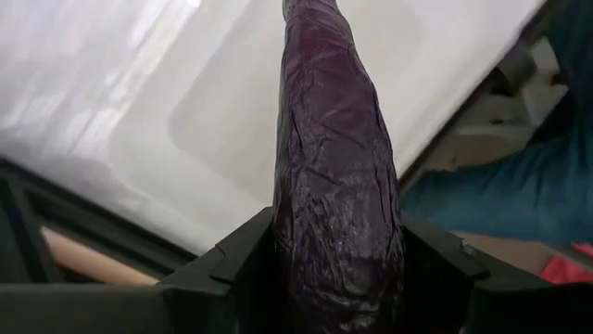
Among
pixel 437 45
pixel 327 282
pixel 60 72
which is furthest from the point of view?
pixel 437 45

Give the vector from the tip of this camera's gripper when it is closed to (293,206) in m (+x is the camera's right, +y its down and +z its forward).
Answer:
(-0.012, -0.010, -0.035)

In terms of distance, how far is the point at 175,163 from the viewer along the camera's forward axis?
0.686 feet

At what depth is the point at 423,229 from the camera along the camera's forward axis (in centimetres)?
8.2

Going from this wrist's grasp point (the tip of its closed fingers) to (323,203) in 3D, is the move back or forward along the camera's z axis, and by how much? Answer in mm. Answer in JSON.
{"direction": "back", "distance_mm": 37}

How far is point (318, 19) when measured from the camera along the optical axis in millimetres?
94

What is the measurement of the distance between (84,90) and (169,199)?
0.285 ft

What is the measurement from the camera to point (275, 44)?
20.2cm

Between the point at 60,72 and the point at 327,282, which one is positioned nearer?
the point at 327,282

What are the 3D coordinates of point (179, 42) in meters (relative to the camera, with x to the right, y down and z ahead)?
(-0.076, -0.081, 0.189)

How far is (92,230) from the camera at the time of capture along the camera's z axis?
0.198 meters

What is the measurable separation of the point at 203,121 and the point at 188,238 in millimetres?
91

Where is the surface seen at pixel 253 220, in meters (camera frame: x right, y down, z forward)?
(-0.014, 0.015, 0.089)

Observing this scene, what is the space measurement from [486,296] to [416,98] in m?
0.208

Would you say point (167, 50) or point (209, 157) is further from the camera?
point (209, 157)

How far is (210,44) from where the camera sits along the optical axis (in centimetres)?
19.3

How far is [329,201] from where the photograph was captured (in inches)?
2.86

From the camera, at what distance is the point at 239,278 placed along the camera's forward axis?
60mm

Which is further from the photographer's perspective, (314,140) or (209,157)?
(209,157)

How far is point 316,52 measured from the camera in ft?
0.289

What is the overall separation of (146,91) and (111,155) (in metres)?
0.049

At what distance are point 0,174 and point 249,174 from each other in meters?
0.149

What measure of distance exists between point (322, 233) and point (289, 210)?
0.010 meters

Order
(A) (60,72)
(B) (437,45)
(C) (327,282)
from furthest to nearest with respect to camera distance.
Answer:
1. (B) (437,45)
2. (A) (60,72)
3. (C) (327,282)

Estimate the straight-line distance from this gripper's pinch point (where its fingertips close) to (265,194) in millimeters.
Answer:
126

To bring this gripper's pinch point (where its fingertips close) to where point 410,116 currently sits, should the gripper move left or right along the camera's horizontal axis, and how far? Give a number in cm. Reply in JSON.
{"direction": "right", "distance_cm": 7.9}

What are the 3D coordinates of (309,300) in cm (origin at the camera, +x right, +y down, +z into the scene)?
(0.3, 3.0, 7.0)
